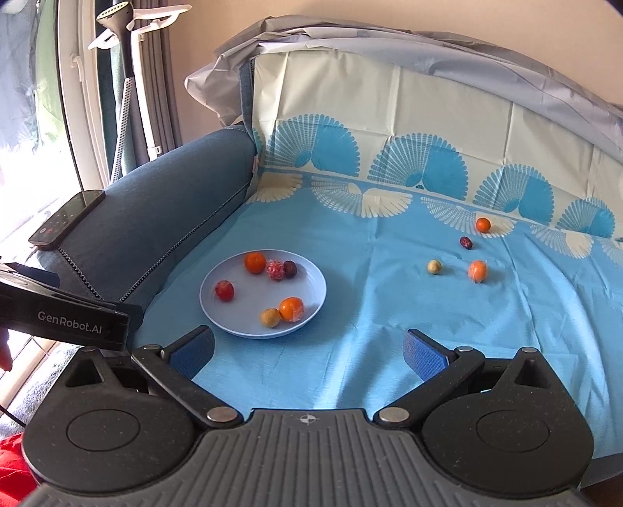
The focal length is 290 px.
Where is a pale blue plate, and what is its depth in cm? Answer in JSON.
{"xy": [218, 312], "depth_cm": 42.5}
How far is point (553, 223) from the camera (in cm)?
63.6
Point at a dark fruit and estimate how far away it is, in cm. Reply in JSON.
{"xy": [466, 243], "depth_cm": 55.8}
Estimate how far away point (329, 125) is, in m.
0.71
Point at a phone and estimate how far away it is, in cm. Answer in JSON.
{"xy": [66, 218], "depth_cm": 33.9}
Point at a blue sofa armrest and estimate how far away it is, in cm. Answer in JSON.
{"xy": [164, 203], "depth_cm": 47.7}
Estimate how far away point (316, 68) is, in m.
0.65
